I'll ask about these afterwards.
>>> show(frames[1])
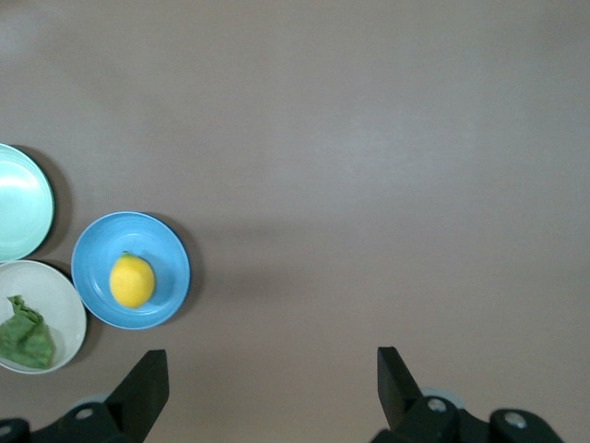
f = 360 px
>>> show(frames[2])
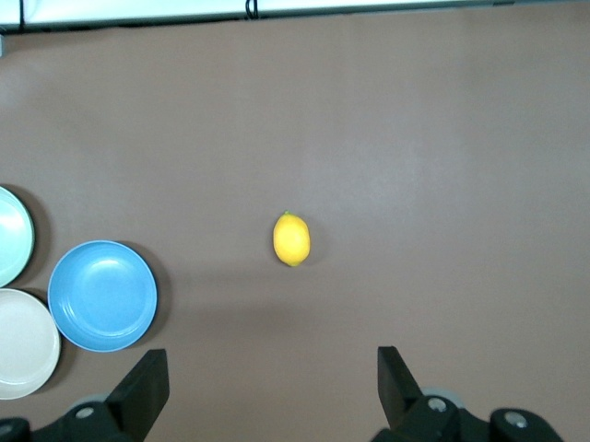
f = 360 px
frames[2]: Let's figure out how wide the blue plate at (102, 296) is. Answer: The real-world width of the blue plate at (102, 296) is close to 193 millimetres.
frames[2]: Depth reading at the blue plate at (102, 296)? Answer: As far as I can tell, the blue plate at (102, 296) is 641 millimetres from the camera.
